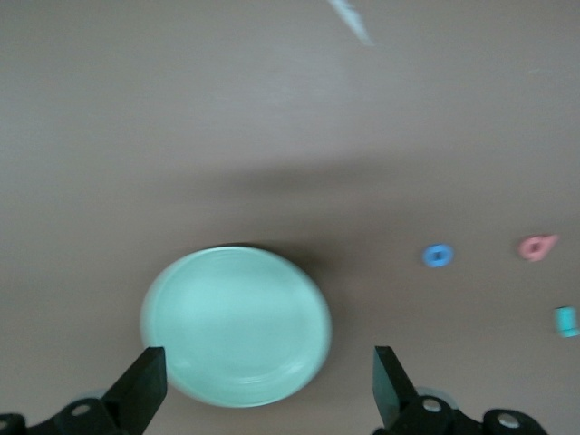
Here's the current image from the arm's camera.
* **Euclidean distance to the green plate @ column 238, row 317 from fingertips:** 25 cm
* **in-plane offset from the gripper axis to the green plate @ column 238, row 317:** left by 5 cm and down by 7 cm
